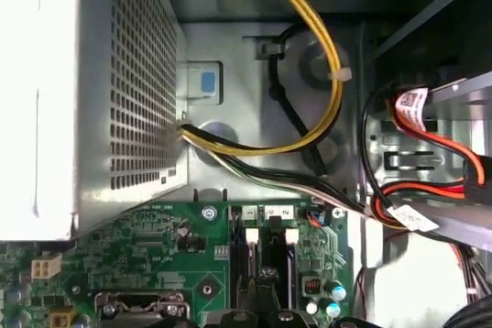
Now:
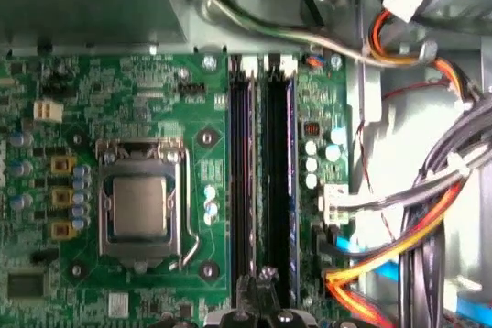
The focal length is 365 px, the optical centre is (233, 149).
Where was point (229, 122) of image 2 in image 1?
[229, 272]
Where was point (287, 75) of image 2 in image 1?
[288, 240]
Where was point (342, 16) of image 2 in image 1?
[344, 161]
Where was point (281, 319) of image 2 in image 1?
on the gripper
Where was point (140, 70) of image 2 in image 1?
[139, 219]
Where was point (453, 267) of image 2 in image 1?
out of view
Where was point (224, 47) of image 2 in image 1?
[224, 191]
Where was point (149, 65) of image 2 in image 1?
[148, 214]
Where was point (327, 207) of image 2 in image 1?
out of view
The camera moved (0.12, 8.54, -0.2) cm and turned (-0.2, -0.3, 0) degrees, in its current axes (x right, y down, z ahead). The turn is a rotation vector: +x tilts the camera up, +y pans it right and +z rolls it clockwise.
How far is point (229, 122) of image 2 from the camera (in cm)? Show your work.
Same point in image 1: (229, 272)
Lens distortion: small
With the camera's turn undone = (229, 272) rotated by (0.2, 0.3, 0) degrees = (231, 271)
Disparity in y = 271 − 122 = 149 px
Pixels from centre = 271 − 149 = 122 px
Depth = (focal length × move down − pixels from centre × move ahead) ÷ disparity = (365 × 8.54 − 122 × (-0.2)) ÷ 149 = (3117.1 − (-24.4)) ÷ 149 = 3141.5 ÷ 149 = 21.1 cm
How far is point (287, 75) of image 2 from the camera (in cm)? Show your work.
Same point in image 1: (288, 240)
Lens distortion: small
With the camera's turn undone = (288, 240) rotated by (0.2, 0.3, 0) degrees = (290, 239)
Disparity in y = 239 − 75 = 164 px
Pixels from centre = 239 − 149 = 90 px
Depth = (focal length × move down − pixels from centre × move ahead) ÷ disparity = (365 × 8.54 − 90 × (-0.2)) ÷ 164 = (3117.1 − (-18)) ÷ 164 = 3135.1 ÷ 164 = 19.1 cm
